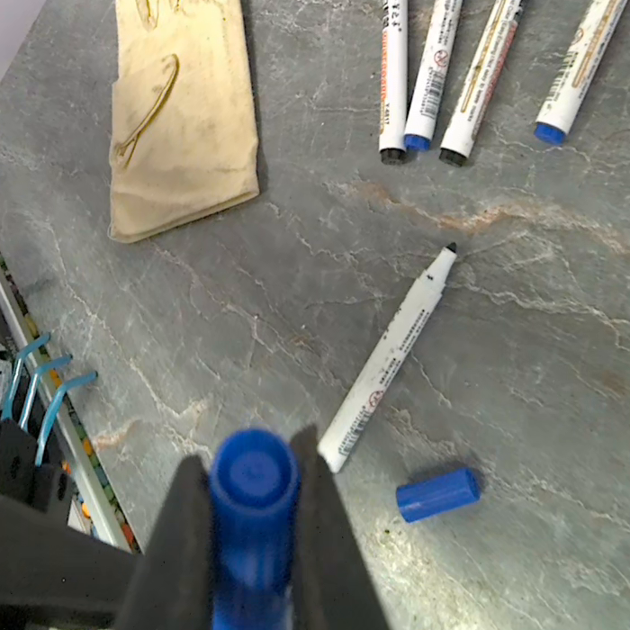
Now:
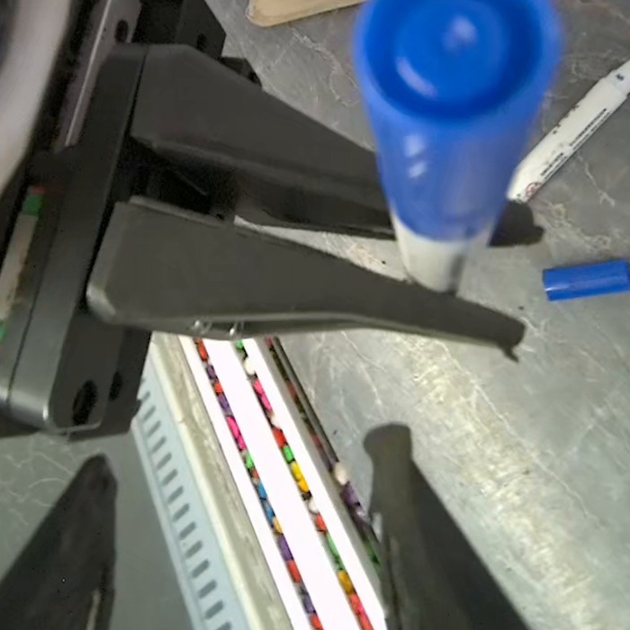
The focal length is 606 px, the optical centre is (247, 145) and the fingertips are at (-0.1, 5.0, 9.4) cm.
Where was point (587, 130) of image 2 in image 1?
[412, 332]
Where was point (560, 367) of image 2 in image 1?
[432, 599]
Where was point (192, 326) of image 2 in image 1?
out of view
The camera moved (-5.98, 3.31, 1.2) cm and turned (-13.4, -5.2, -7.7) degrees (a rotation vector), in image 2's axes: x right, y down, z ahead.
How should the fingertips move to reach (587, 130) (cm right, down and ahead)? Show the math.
Same point in image 1: (412, 332)
Lens distortion: small
With the camera's turn undone = (412, 332) rotated by (13.4, 5.2, 7.7) degrees = (446, 211)
Disparity in x = 446 - 587 = -141 px
Pixels from centre = 446 - 247 = 199 px
Depth = (focal length * move right - pixels from centre * move ahead) / disparity = (606 * (-5.98) - 199 * 1.2) / (-141) = (-3623.88 - 238.8) / (-141) = -3862.68 / (-141) = 27.4 cm
Right of the camera = (x - centre x) * depth / focal length = (587 - 247) * 27.4 / 606 = 15.4 cm
Down from the camera = (y - centre y) * depth / focal length = (130 - 145) * 27.4 / 606 = -0.7 cm
Offset = (right, down, depth) - fingertips = (15.4, -0.7, 27.4) - (-0.1, 5.0, 9.4) = (15.5, -5.7, 18.0) cm
Between the fingers? no
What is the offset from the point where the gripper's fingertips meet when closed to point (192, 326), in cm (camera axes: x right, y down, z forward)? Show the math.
Same point in image 1: out of view, so can't triangulate
Depth: about 12.3 cm
Right of the camera: about -1.1 cm
Down from the camera: about 3.4 cm
Offset = (right, down, depth) - fingertips = (-1.1, 3.4, 12.3) - (-0.1, 5.0, 9.4) = (-1.0, -1.6, 2.9) cm
Between the fingers? no
